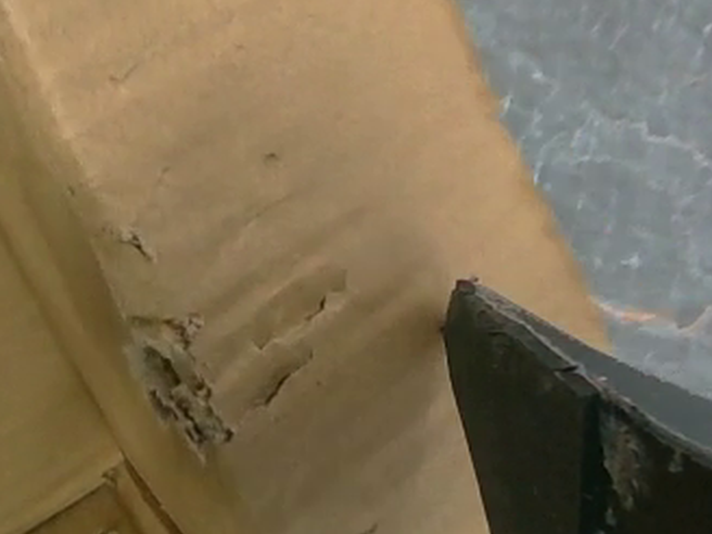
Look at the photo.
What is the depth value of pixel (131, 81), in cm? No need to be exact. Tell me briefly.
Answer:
From the viewpoint of this photo, pixel (131, 81) is 12 centimetres away.
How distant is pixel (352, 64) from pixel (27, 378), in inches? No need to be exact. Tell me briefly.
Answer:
The distance from pixel (27, 378) to pixel (352, 64) is 8 inches.
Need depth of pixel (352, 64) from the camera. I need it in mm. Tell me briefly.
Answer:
Pixel (352, 64) is at a depth of 143 millimetres.
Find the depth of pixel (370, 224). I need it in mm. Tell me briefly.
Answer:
The distance between the lens and pixel (370, 224) is 147 millimetres.
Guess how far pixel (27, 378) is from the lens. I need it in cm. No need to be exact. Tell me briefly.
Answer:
Along the camera's viewing axis, pixel (27, 378) is 29 centimetres out.
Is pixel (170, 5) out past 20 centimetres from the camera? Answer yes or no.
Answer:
no
